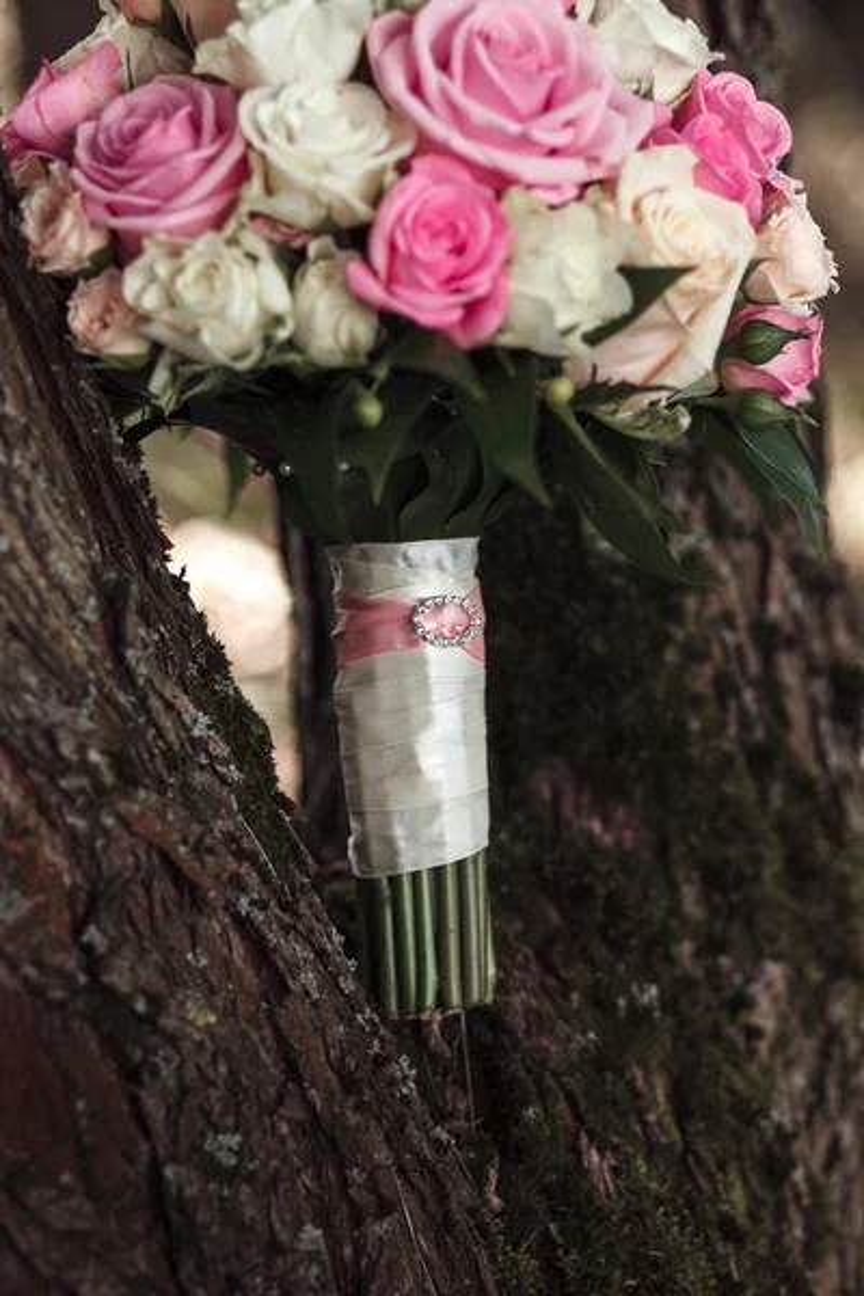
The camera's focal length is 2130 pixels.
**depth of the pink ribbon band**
662 millimeters or so.

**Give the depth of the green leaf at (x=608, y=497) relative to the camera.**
I'd say 629 millimeters.

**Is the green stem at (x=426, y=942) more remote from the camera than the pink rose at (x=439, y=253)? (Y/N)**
Y.

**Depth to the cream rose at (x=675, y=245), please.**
Around 578 millimeters.

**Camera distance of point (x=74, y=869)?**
I'd estimate 551 millimeters.

